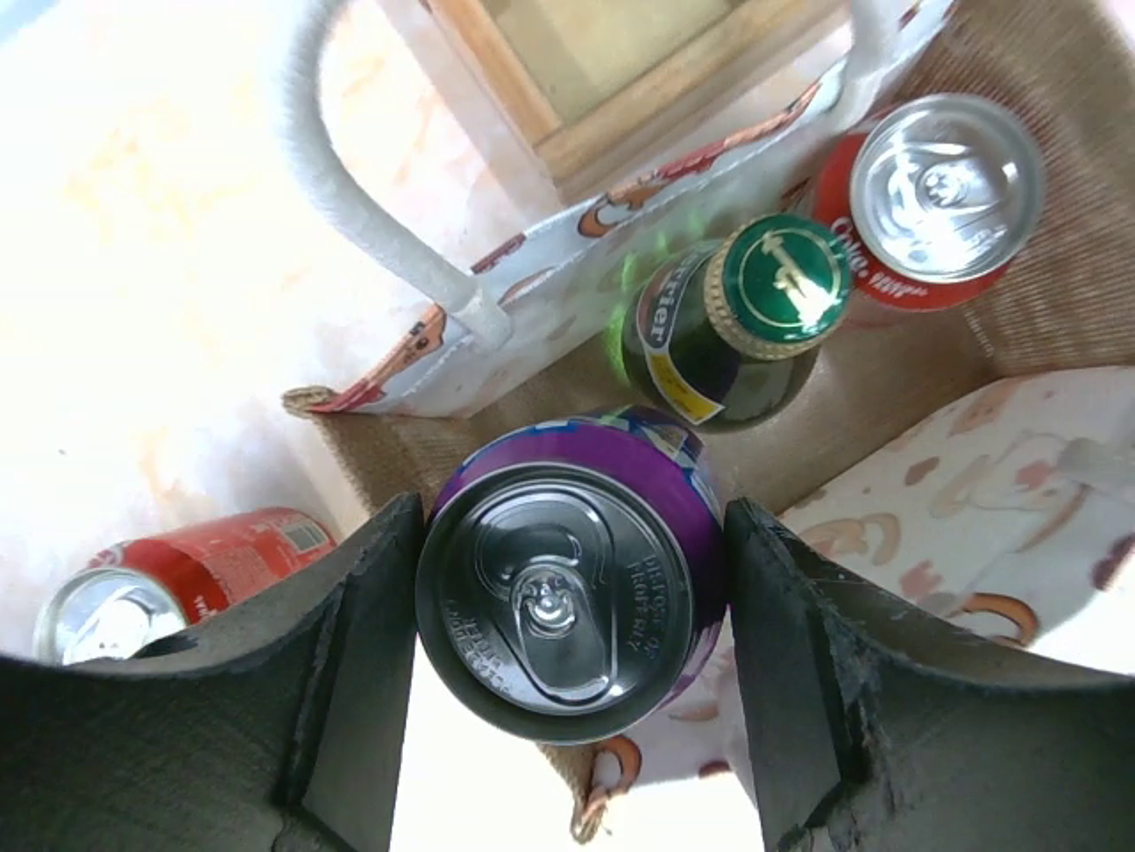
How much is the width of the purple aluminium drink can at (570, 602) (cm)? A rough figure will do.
Roughly 6 cm.
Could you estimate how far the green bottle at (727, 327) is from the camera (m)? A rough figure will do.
It's 0.14 m away.
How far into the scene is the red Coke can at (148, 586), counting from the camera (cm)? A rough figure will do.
It's about 22 cm away.
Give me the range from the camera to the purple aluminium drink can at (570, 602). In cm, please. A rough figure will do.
About 13 cm from the camera.
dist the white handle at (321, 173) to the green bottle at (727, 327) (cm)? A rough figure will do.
That's roughly 8 cm.
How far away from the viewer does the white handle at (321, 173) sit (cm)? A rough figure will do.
I'd say 12 cm.
